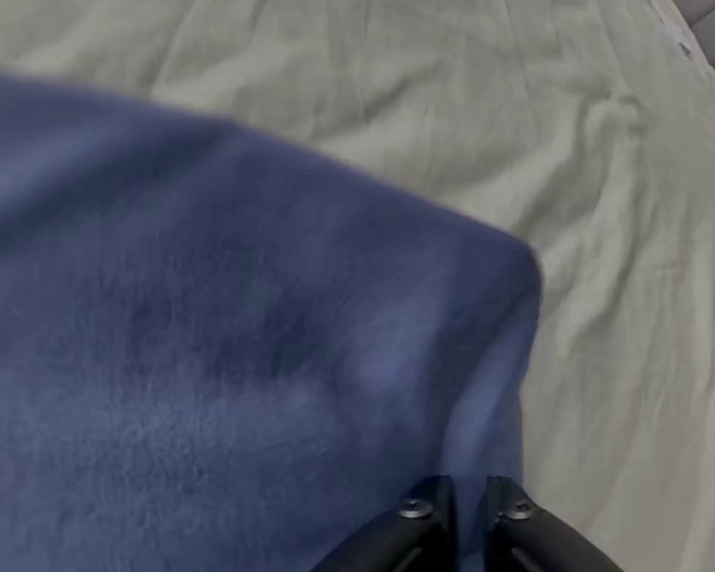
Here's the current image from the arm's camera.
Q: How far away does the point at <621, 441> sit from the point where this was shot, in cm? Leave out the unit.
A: 17.2
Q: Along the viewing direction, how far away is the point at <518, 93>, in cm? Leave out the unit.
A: 22.9
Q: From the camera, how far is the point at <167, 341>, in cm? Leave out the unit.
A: 11.0
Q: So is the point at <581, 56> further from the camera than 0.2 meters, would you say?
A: yes
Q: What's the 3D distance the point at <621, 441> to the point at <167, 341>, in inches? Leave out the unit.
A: 8.0
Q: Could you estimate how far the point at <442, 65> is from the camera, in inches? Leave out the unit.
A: 8.2
